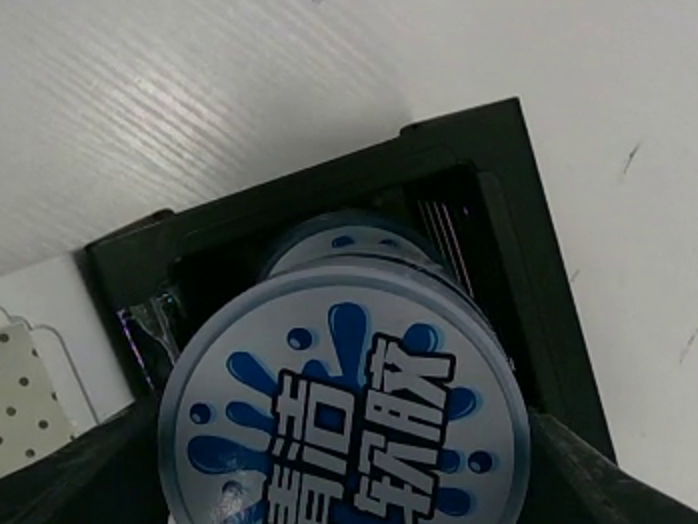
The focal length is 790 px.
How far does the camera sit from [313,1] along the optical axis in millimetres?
306

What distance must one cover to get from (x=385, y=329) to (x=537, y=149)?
0.706 ft

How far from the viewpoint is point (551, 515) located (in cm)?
11.2

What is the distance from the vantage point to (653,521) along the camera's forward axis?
0.086 m

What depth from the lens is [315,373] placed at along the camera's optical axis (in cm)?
12.9

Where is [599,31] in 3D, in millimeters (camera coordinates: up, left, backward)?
(92, -101, -320)

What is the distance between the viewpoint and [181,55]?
30.2cm

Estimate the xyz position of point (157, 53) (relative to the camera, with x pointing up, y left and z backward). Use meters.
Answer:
(0.077, 0.071, -0.301)

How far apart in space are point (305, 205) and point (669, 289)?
0.215 meters

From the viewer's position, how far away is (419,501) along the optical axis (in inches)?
5.06

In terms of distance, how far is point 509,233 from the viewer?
191 mm

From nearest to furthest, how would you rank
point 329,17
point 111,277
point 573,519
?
point 573,519, point 111,277, point 329,17

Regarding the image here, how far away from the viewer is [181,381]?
13.1 cm

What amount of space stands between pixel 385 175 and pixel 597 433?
88 millimetres

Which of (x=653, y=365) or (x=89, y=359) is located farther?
(x=653, y=365)

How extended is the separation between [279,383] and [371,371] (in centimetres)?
1.5

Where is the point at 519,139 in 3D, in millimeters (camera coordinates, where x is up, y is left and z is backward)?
(29, -41, -189)

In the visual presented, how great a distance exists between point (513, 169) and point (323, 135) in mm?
134

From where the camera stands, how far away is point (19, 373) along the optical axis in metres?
0.284

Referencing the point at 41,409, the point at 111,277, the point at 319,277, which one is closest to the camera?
the point at 319,277

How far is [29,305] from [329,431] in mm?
88

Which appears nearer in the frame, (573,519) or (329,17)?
(573,519)

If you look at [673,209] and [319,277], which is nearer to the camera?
[319,277]
